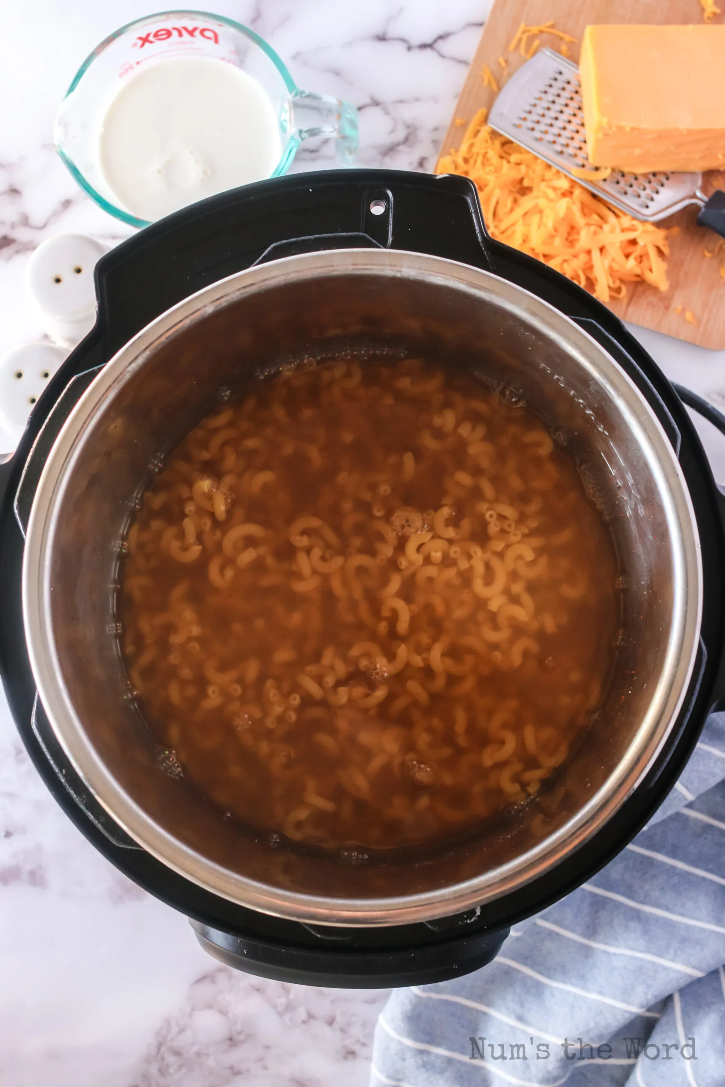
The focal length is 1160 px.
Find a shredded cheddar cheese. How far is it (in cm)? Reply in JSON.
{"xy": [558, 216], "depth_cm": 55.0}
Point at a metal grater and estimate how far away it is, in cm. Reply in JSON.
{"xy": [564, 138], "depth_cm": 56.1}
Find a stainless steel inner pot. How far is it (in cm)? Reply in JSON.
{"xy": [229, 363], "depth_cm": 49.3}
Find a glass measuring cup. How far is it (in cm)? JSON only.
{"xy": [188, 43], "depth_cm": 55.8}
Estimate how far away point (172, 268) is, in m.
0.46
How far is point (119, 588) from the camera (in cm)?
50.4
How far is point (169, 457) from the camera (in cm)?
50.8
